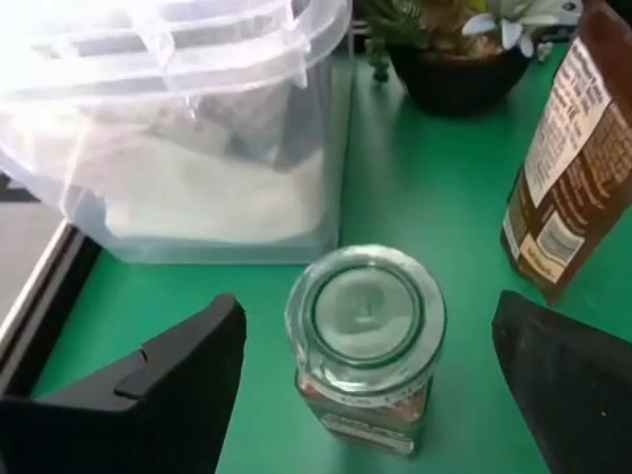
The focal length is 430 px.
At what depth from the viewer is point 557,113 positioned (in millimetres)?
177

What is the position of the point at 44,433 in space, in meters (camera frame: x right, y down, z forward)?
(-0.027, 0.019, 0.042)

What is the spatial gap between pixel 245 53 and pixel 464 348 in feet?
0.55

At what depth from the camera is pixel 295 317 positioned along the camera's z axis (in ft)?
0.38

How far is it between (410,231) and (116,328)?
185mm

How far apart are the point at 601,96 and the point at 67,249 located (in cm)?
29.2

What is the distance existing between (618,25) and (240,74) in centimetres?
12.7

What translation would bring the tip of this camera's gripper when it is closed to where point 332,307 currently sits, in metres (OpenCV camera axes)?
(-0.009, -0.002, 0.004)

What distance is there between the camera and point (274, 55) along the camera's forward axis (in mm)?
121

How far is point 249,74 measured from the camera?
0.12 metres

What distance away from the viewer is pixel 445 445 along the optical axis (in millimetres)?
188

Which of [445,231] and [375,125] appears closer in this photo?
[445,231]

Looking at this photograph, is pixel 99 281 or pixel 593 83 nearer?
pixel 593 83

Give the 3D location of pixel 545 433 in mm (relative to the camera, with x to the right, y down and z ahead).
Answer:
(46, 39, 82)

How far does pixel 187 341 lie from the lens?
78 mm

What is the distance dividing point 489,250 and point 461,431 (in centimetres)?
10.0

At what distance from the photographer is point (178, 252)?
0.25 metres

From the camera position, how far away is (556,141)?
0.18 m

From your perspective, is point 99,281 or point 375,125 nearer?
point 99,281

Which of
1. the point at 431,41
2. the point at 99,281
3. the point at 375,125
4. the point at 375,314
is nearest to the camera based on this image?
the point at 375,314

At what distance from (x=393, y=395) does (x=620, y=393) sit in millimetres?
50

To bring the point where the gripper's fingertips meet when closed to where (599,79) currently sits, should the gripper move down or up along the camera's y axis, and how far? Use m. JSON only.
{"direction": "up", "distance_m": 0.077}

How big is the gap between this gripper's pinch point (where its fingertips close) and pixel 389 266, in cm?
1.5

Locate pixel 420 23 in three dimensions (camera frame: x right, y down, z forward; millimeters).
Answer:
(60, -122, 243)

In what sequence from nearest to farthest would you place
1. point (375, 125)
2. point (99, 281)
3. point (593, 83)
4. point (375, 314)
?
1. point (375, 314)
2. point (593, 83)
3. point (99, 281)
4. point (375, 125)

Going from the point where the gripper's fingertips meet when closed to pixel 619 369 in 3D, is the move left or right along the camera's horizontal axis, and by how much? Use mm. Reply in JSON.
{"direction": "right", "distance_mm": 34}

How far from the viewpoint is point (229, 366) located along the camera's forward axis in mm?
92
